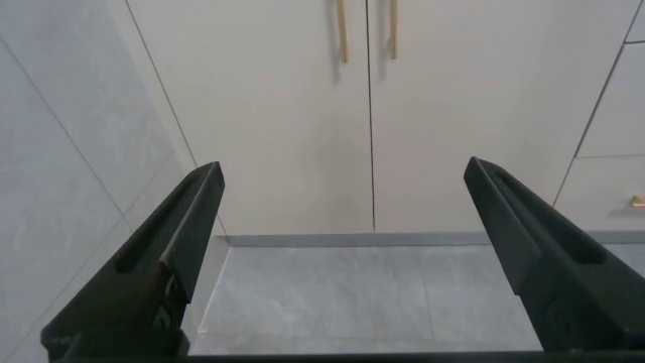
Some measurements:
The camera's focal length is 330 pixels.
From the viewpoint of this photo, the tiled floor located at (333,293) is 86.1 centimetres away.
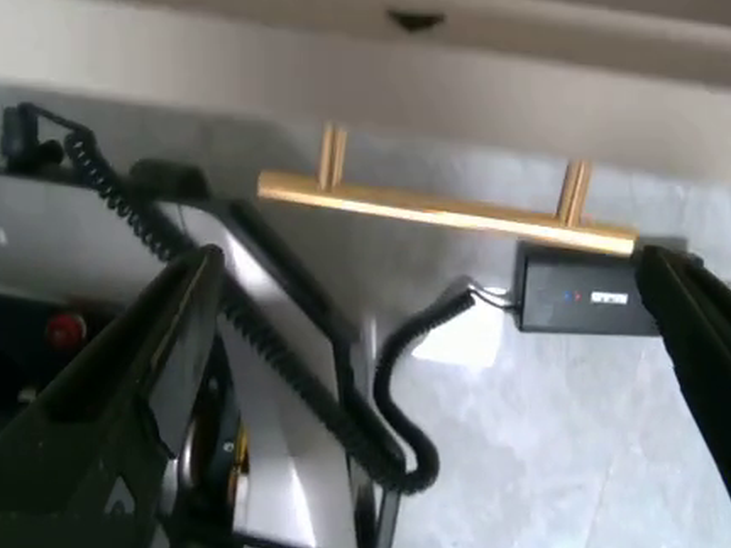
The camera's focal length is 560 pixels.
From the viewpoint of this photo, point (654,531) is 74.0 centimetres away.
